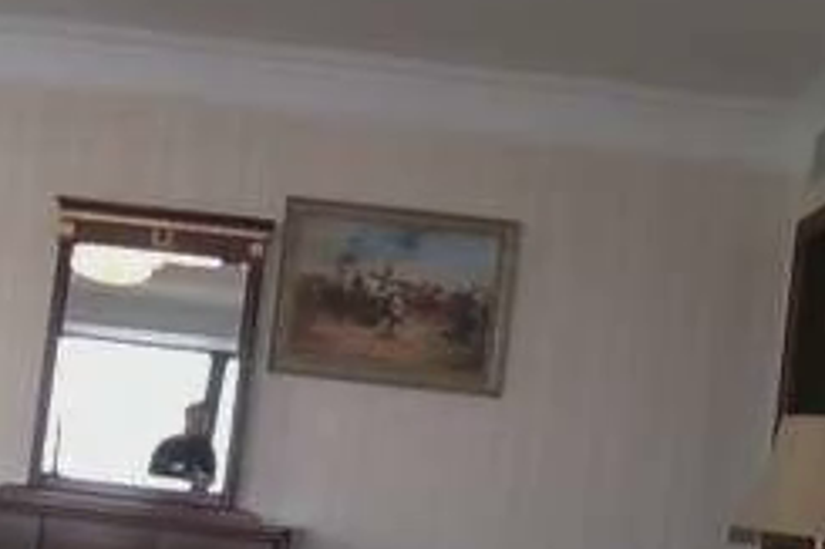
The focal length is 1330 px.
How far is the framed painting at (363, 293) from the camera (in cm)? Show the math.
Physical span ≈ 75.8 cm
Opposite edges: (279, 284), (506, 309)
Span in pixels = √((506 - 279)² + (309 - 284)²) = 228 px
Depth = focal length · physical span / span in pixels = 1330 · 75.8 / 228 = 442.2 cm
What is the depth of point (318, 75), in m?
4.432
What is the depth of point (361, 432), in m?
4.396
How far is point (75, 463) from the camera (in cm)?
437.0
